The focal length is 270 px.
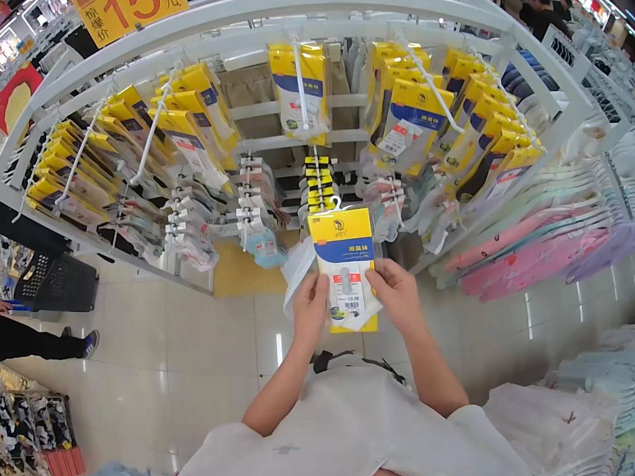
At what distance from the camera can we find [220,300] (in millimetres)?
1552

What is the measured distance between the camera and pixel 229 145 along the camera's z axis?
0.541m

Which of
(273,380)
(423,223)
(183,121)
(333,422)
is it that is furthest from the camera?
(423,223)

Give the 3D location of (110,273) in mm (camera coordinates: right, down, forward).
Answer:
(-1611, 270, 1651)

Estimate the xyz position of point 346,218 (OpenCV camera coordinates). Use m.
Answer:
(0.043, -0.029, 0.394)

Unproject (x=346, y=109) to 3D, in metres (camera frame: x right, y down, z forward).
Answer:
(0.086, -0.360, 0.697)

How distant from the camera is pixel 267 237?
0.658 meters

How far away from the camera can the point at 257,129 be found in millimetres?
830

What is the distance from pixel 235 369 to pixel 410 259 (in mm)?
1344

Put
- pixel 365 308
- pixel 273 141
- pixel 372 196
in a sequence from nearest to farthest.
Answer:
pixel 365 308, pixel 273 141, pixel 372 196

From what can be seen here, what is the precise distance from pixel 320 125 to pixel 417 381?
512mm

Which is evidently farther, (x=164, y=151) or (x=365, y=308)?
(x=164, y=151)

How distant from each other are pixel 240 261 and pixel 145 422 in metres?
1.388

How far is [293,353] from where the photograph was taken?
417mm

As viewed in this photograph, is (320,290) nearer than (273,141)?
Yes

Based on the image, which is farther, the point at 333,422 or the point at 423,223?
the point at 423,223

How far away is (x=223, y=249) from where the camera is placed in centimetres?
158.1

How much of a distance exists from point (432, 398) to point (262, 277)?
128.2cm

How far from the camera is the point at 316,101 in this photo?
1.472 ft

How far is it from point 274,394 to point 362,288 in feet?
0.750

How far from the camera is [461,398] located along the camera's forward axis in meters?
0.356

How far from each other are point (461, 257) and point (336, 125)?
680mm

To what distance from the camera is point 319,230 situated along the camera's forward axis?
0.406 meters
